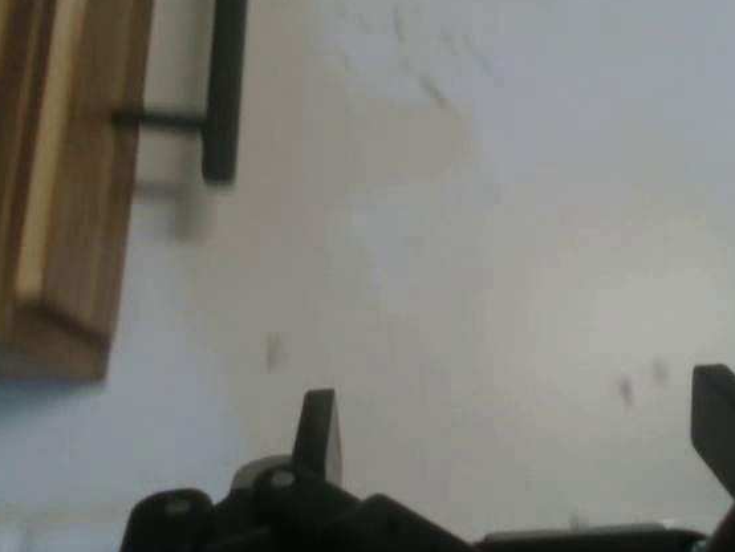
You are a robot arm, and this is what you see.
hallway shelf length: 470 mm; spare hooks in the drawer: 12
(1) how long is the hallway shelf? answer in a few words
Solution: 470 mm long
(2) What's the distance from my viewpoint to the handle near x=223, y=63, in mm? Return JSON.
Solution: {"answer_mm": 379}
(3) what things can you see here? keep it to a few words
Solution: wooden cabinet, dark handle, scuffed wall, black gripper
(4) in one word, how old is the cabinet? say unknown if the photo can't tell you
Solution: unknown
(5) Find the distance between the handle near x=223, y=63 and pixel x=585, y=494. (Unit: mm) Return JSON.
Solution: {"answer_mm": 270}
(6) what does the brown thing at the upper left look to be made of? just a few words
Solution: it looks like wood
